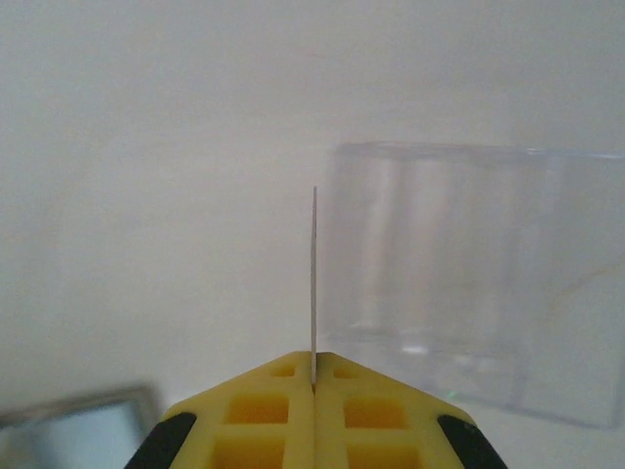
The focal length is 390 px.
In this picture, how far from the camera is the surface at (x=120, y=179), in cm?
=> 21.8 centimeters.
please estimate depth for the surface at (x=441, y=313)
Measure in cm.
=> 20.6 centimeters.
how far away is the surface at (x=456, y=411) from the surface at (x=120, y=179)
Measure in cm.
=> 21.3 centimeters.
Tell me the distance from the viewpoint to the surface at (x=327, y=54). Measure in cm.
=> 19.7 centimeters.
